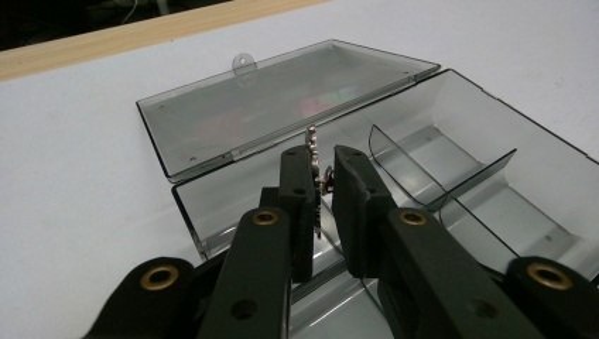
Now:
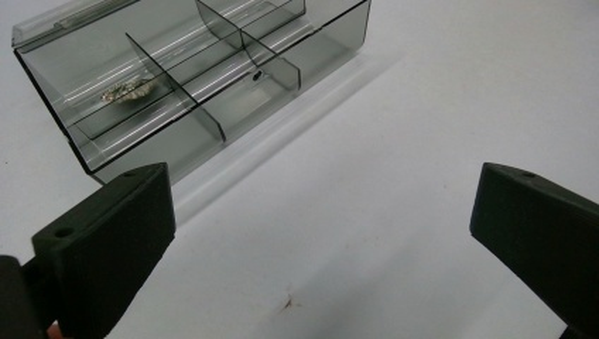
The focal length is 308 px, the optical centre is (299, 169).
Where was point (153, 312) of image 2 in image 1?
out of view
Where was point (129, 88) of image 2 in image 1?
hidden
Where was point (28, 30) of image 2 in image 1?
[151, 108]
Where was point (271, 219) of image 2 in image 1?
out of view
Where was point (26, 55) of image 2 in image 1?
[181, 190]
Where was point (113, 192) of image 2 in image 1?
on the gripper
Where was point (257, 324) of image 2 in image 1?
out of view
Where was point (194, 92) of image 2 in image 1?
hidden
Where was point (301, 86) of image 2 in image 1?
hidden
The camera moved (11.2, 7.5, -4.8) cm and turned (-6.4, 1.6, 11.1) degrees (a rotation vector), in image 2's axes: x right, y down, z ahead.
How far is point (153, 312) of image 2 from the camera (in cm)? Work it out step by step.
Match in image 1: out of view, so can't triangulate
Estimated depth ≈ 14.3 cm
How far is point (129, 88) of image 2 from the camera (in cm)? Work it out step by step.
Match in image 1: hidden, so can't triangulate
Estimated depth ≈ 21.7 cm
